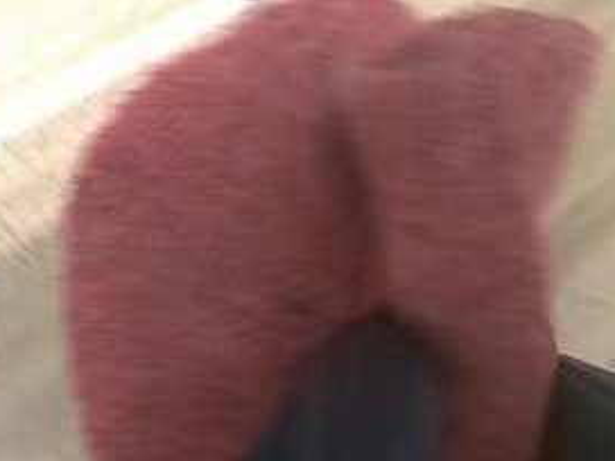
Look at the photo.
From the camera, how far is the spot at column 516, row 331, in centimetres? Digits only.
8.1
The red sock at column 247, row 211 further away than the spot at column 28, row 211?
No
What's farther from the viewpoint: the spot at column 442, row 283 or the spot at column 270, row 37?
spot at column 270, row 37
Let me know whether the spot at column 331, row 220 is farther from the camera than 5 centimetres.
Yes
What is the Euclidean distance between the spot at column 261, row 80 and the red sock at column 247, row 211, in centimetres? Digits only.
1.7
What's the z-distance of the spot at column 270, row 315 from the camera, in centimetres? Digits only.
9.2
